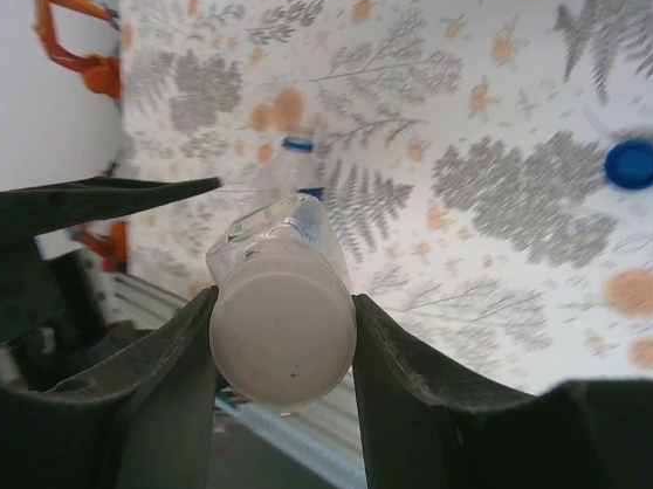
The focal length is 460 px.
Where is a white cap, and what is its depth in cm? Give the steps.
Location: (283, 314)
Edge pixels: (217, 302), (354, 348)
Apparent size = sqrt((354 - 217)^2 + (348 - 302)^2) = 145 px
Actual size: about 3.9 cm
Distance = focal length * actual size / apparent size = 460 * 3.9 / 145 = 12.4 cm
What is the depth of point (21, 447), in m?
0.04
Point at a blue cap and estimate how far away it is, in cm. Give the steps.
Location: (634, 164)
Edge pixels: (634, 139), (634, 188)
Apparent size = 188 - 139 = 49 px
Actual size: about 2.9 cm
Distance = focal length * actual size / apparent size = 460 * 2.9 / 49 = 27.2 cm
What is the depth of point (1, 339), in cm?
18.6
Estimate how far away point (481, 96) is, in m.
0.34
